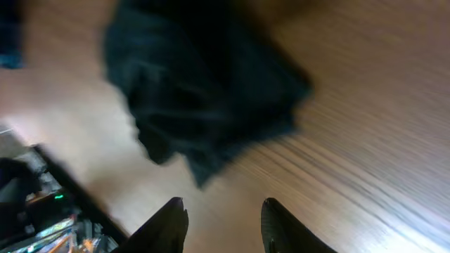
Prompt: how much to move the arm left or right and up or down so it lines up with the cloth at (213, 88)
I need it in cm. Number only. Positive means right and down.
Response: (-0.9, -1.8)

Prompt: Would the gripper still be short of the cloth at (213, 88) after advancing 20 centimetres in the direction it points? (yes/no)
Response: no

